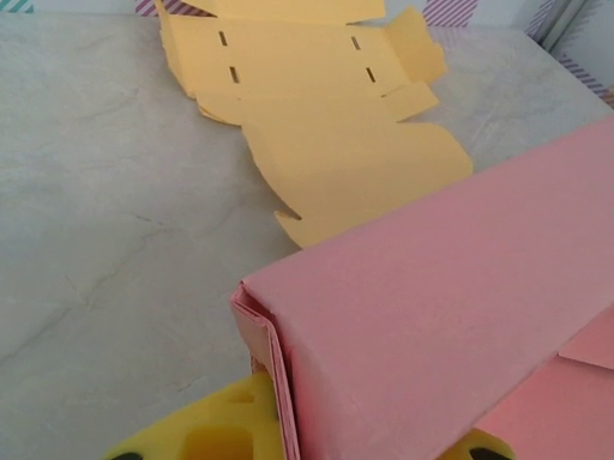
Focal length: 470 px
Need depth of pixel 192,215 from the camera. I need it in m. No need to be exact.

around 0.31 m

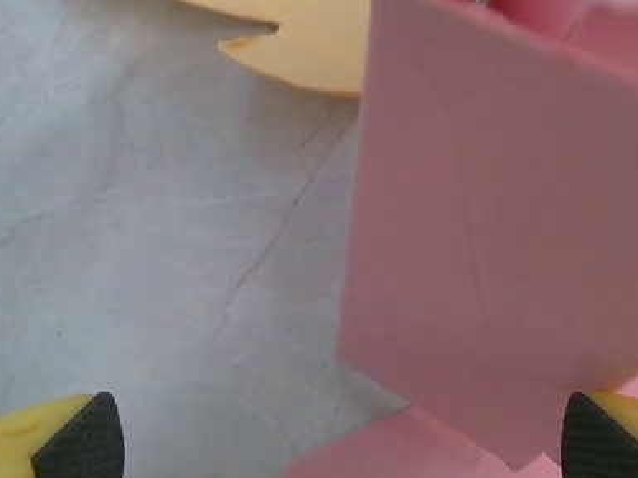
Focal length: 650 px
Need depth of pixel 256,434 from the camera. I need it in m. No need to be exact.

around 0.14 m

